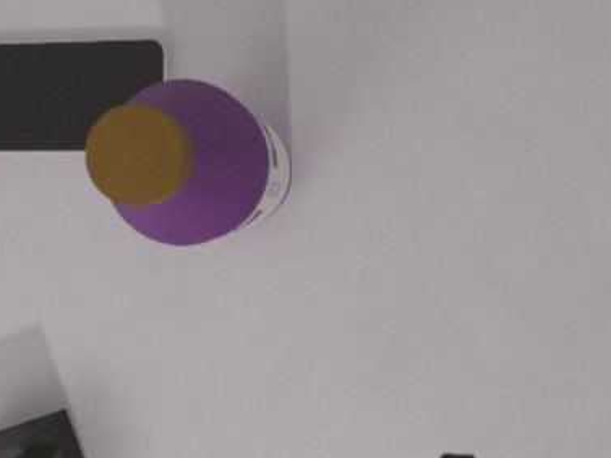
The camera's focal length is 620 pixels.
The depth of the phone @ (41, 91) is 35.1 cm.
The z-distance from the camera to the surface at (83, 133) is 35.1 cm.
Between the block @ (0, 452) and the bottle @ (161, 162), the distance is 22.7 cm.
